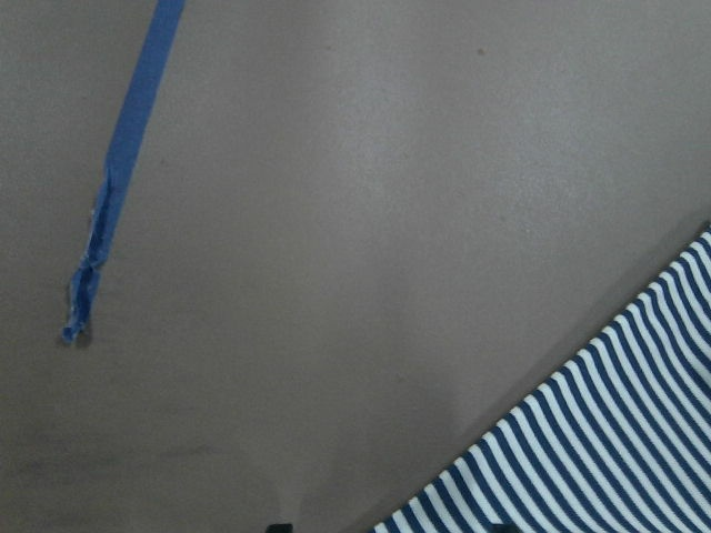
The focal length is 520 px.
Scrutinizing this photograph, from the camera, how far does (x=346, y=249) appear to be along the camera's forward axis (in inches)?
7.10

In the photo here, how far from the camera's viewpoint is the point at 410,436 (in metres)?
0.168

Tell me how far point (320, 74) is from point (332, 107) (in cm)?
1.4

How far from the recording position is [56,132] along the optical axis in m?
0.176

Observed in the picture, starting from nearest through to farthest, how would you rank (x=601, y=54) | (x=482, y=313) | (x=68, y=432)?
1. (x=68, y=432)
2. (x=482, y=313)
3. (x=601, y=54)

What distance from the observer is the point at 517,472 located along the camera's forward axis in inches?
6.61

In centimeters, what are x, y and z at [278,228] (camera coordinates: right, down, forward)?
(-2.7, -1.4, 17.9)

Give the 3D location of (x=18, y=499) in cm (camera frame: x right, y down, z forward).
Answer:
(-9.7, 6.6, 14.7)

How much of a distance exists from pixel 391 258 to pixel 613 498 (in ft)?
0.353

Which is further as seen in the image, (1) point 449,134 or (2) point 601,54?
(2) point 601,54

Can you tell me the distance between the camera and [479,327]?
18.0 cm

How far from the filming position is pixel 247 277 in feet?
0.567

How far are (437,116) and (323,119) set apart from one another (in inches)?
1.73

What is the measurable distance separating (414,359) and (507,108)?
0.106 metres

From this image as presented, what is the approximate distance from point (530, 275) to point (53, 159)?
17.0cm

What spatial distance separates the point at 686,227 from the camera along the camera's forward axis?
203 mm

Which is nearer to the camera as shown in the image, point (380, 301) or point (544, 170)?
point (380, 301)

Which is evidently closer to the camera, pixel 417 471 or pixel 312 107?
pixel 417 471

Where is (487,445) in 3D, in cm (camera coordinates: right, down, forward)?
(4.2, 5.7, 16.7)

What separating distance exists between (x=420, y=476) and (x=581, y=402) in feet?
0.201

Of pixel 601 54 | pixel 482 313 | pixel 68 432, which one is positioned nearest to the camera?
pixel 68 432

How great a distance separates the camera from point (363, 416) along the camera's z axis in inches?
6.59

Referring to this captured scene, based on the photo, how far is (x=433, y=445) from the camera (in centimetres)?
16.8
